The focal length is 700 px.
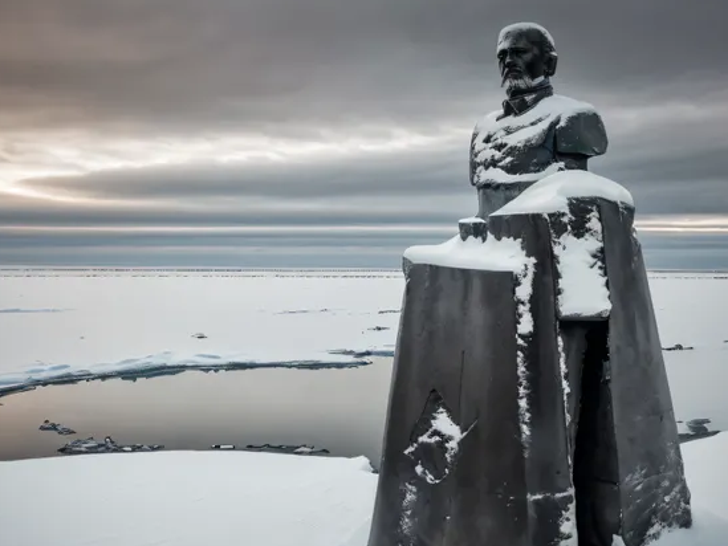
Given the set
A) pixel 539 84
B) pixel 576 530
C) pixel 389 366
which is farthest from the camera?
pixel 389 366

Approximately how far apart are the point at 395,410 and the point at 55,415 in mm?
9999

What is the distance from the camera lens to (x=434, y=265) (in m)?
4.37

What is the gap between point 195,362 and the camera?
18276mm

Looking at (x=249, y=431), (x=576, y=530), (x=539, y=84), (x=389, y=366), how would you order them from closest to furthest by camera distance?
(x=576, y=530) → (x=539, y=84) → (x=249, y=431) → (x=389, y=366)

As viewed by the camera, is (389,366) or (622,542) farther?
(389,366)

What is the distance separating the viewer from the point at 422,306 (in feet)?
14.4

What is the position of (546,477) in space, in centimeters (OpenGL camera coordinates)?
(104, -116, -395)

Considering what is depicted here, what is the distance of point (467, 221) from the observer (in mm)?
4580

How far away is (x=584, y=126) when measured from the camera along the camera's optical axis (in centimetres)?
452

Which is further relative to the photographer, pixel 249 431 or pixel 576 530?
pixel 249 431

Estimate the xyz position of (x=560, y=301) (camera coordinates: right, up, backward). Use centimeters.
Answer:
(115, -17, -409)

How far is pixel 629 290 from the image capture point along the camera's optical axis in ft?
14.3

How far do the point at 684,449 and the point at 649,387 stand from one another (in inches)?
170

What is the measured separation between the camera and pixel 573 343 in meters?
4.20

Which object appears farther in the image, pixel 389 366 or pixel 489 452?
pixel 389 366

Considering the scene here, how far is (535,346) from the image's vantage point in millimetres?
4040

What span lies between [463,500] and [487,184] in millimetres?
2091

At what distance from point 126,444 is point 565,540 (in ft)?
26.3

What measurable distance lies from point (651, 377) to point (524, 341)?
978 millimetres

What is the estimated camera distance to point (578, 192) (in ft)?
14.0

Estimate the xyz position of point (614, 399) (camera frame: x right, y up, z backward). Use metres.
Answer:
(1.49, -0.76, -4.17)

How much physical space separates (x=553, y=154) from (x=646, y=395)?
1641 mm
